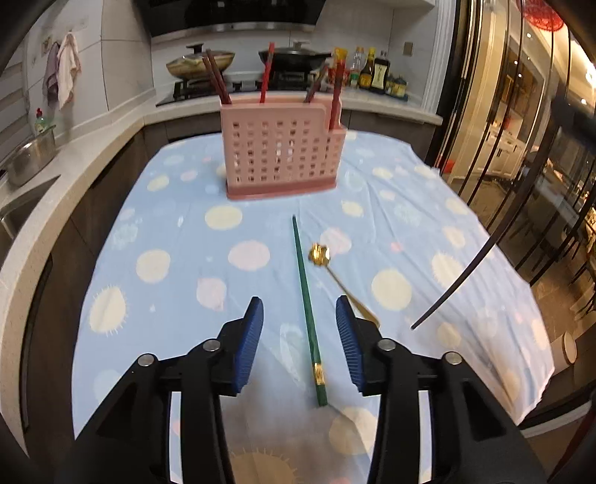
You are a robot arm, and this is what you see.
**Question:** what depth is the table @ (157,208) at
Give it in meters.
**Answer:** Close to 0.312 m.

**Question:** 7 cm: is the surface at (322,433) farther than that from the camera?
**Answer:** yes

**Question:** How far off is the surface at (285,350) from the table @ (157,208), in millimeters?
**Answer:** The distance is about 288 mm.

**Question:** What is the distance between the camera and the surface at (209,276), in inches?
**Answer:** It's about 9.4 in away.

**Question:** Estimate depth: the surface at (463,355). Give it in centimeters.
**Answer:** The depth is 18.6 cm.

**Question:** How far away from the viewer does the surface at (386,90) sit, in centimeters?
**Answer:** About 101.8 cm from the camera.

